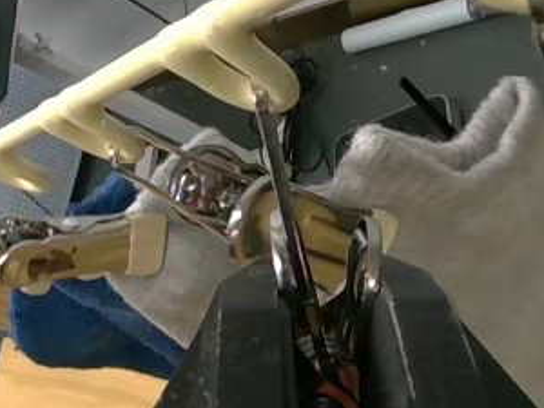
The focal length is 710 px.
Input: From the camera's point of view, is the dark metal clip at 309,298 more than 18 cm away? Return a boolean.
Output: false
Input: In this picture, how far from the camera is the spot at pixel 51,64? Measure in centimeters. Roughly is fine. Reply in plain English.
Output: Roughly 111 cm from the viewpoint.
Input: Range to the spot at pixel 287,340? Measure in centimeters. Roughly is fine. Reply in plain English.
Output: Roughly 7 cm.
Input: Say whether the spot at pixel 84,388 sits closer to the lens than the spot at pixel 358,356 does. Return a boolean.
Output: false
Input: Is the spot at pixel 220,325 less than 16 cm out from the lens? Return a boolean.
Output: true
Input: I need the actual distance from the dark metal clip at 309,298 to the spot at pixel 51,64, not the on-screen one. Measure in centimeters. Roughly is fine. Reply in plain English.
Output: They're about 111 cm apart.
